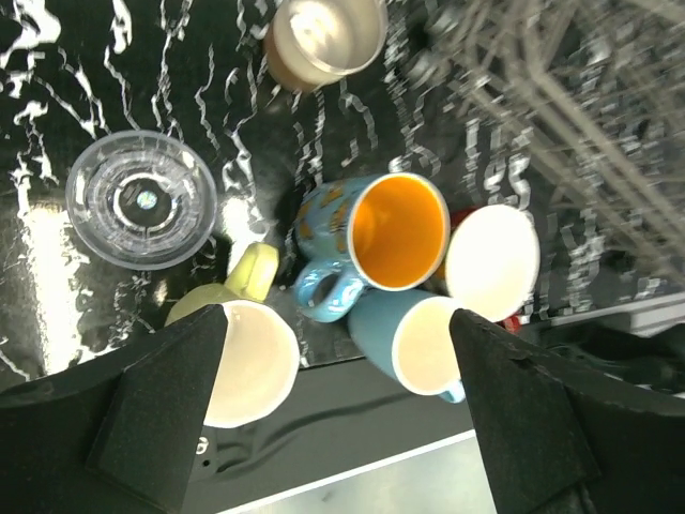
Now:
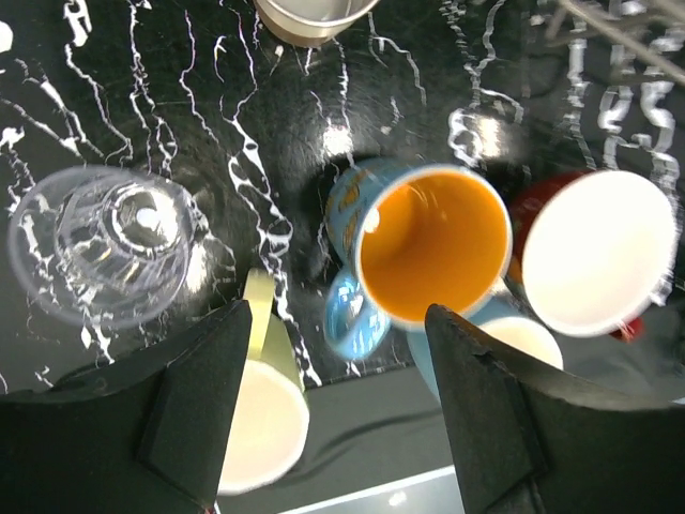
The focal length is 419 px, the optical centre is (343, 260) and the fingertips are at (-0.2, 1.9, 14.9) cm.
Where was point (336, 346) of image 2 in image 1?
[310, 312]
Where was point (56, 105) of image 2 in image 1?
[84, 93]
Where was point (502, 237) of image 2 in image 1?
[439, 235]
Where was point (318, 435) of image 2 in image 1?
[266, 425]
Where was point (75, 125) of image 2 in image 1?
[97, 112]
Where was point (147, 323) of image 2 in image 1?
[122, 301]
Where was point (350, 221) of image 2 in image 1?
[339, 207]
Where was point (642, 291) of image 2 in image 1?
[520, 296]
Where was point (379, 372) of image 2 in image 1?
[325, 364]
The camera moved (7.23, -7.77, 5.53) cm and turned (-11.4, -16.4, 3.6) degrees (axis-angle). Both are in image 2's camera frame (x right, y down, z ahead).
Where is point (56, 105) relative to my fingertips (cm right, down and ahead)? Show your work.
Same point in image 1: (84, 93)
Lens distortion: small
Corrected for the turn = (84, 93) rotated by (11.4, 16.4, -3.6) degrees = (201, 30)
Shift in x = 201 - 56 = 145 px
Pixels from centre = 201 - 343 = -142 px
Depth = (focal length × move right - pixels from centre × move ahead) / shift = (419 × 7.23 - (-142) × 5.53) / 145 = (3029.37 - (-785.26)) / 145 = 3814.63 / 145 = 26.3 cm
Right of the camera ≈ -18.4 cm
Down from the camera ≈ -9.9 cm
From the fingertips = (right, down, depth) - fingertips = (-18.4, -9.9, 26.3) - (-0.2, 1.9, 14.9) = (-18.2, -11.8, 11.4) cm
Is that point where the fingertips would close? no
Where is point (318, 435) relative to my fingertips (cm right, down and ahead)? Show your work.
Same point in image 1: (266, 425)
Lens distortion: small
Corrected for the turn = (266, 425) rotated by (11.4, 16.4, -3.6) degrees = (395, 334)
Shift in y = 334 - 435 = -101 px
Pixels from centre = 334 - 260 = 74 px
Depth = (focal length × move down - pixels from centre × move ahead) / shift = (419 × (-7.77) - 74 × 5.53) / (-101) = (-3255.63 - 409.22) / (-101) = -3664.85 / (-101) = 36.3 cm
Right of the camera = (x - centre x) × depth / focal length = (318 - 343) × 36.3 / 419 = -2.2 cm
Down from the camera = (y - centre y) × depth / focal length = (435 - 260) × 36.3 / 419 = 15.2 cm
From the fingertips = (right, down, depth) - fingertips = (-2.2, 15.2, 36.3) - (-0.2, 1.9, 14.9) = (-2.0, 13.3, 21.4) cm
Is that point where the fingertips would close? no
